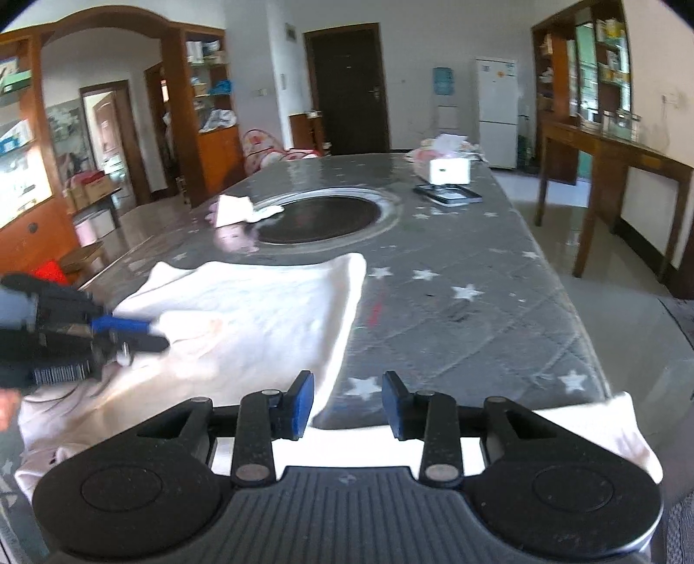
Of the spot at pixel [178, 328] and the spot at pixel [620, 357], which one is farther from the camera?
A) the spot at pixel [620, 357] B) the spot at pixel [178, 328]
=> A
0.08 m: is the spot at pixel [397, 451] farther than that from the camera?
A) No B) Yes
=> B
The spot at pixel [135, 214] or the spot at pixel [211, 548]: which one is nearer the camera?
A) the spot at pixel [211, 548] B) the spot at pixel [135, 214]
=> A
Depth-wise, which is further back, the spot at pixel [451, 282] or the spot at pixel [427, 477]?
A) the spot at pixel [451, 282] B) the spot at pixel [427, 477]
=> A
I'd like to know the distance between the spot at pixel [178, 328] and the spot at pixel [211, 548].
A) 0.450 m B) 0.287 m
=> B
